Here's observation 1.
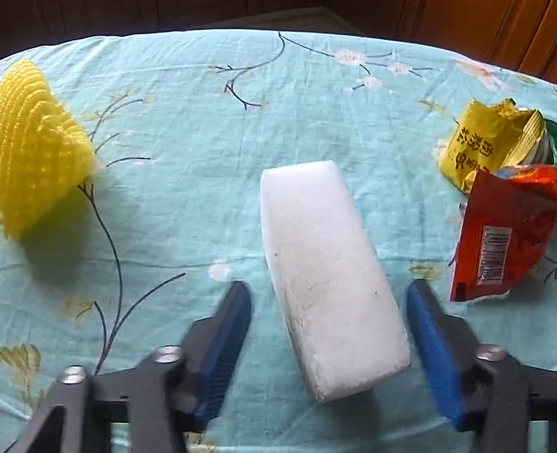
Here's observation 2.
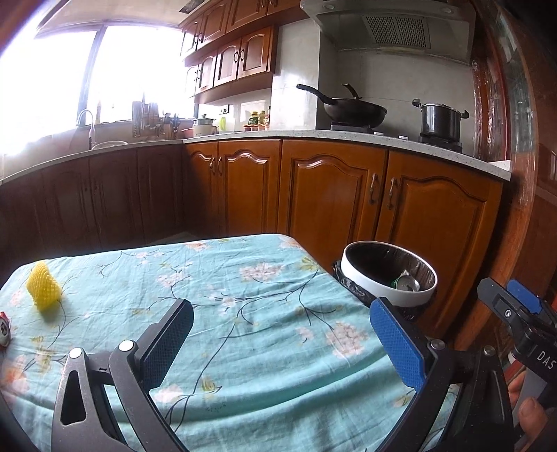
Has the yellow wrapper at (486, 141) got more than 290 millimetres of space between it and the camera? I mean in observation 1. no
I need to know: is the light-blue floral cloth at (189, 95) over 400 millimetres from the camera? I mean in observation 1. no
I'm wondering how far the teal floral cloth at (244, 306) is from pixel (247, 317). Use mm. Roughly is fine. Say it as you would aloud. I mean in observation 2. twenty-three millimetres
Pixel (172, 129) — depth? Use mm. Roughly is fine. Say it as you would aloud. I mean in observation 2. one thousand five hundred twenty-eight millimetres
